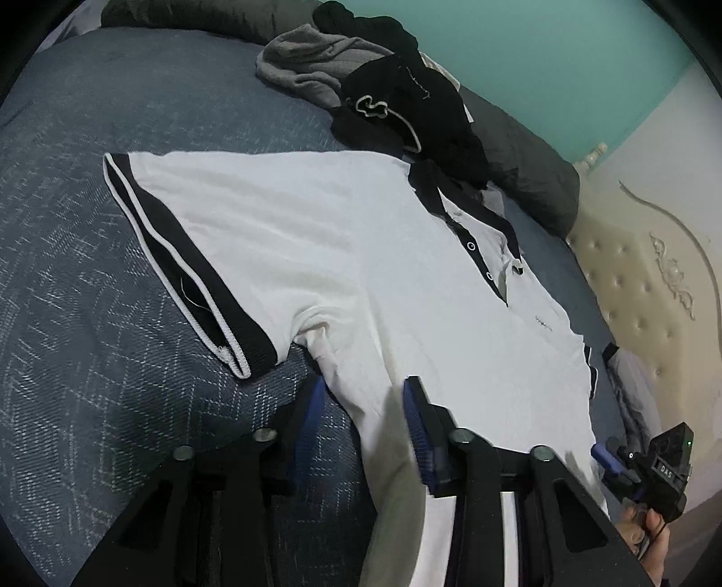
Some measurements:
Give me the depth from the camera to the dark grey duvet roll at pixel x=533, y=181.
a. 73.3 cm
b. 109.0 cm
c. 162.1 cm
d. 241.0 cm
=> a
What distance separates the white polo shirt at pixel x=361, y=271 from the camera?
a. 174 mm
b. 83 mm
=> a
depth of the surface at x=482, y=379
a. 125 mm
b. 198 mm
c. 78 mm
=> b
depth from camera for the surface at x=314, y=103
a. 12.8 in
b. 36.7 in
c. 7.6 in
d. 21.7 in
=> a
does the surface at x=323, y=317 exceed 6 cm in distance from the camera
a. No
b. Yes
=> b
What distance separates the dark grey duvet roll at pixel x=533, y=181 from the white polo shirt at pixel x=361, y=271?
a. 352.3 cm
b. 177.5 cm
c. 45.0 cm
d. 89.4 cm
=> d
